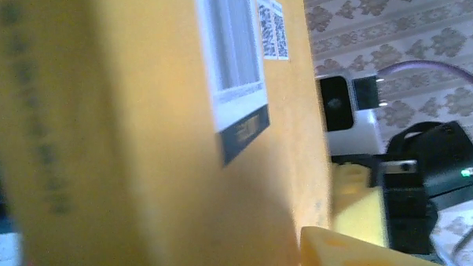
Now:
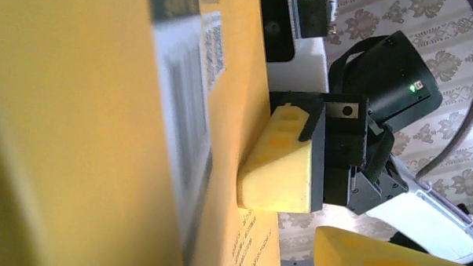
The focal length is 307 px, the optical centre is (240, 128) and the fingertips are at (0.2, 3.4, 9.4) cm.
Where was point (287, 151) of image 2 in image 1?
[361, 196]
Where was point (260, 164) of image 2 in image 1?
[342, 206]
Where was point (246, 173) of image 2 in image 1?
[336, 214]
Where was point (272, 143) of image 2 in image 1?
[345, 191]
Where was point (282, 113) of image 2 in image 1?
[345, 170]
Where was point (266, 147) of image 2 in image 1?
[342, 194]
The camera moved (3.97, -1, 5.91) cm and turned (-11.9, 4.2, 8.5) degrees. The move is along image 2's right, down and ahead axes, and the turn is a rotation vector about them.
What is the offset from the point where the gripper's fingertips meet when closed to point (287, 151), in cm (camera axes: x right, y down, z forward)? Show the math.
In image 1: (361, 196)
Lens distortion: small
With the camera's turn undone = (361, 196) rotated by (11.9, -4.2, -8.5) degrees = (337, 114)
Shift in x = 337 - 287 = 50 px
Pixels from centre = 337 - 240 = 97 px
Depth = (focal length * move right - pixels from centre * move ahead) / shift = (307 * 3.97 - 97 * 5.91) / 50 = (1218.79 - 573.27) / 50 = 645.52 / 50 = 12.9 cm
Right of the camera = (x - centre x) * depth / focal length = (287 - 240) * 12.9 / 307 = 2.0 cm
Down from the camera = (y - centre y) * depth / focal length = (151 - 128) * 12.9 / 307 = 1.0 cm
Offset = (right, down, depth) - fingertips = (2.0, 1.0, 12.9) - (0.2, 3.4, 9.4) = (1.8, -2.4, 3.5) cm
Between the fingers? no
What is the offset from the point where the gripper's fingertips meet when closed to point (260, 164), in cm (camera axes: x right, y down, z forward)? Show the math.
In image 1: (342, 206)
Lens distortion: small
With the camera's turn undone = (342, 206) rotated by (11.9, -4.2, -8.5) degrees = (321, 126)
Shift in x = 321 - 260 = 61 px
Pixels from centre = 321 - 240 = 81 px
Depth = (focal length * move right - pixels from centre * move ahead) / shift = (307 * 3.97 - 81 * 5.91) / 61 = (1218.79 - 478.71) / 61 = 740.08 / 61 = 12.1 cm
Right of the camera = (x - centre x) * depth / focal length = (260 - 240) * 12.1 / 307 = 0.8 cm
Down from the camera = (y - centre y) * depth / focal length = (164 - 128) * 12.1 / 307 = 1.4 cm
Offset = (right, down, depth) - fingertips = (0.8, 1.4, 12.1) - (0.2, 3.4, 9.4) = (0.6, -2.0, 2.7) cm
Between the fingers? no
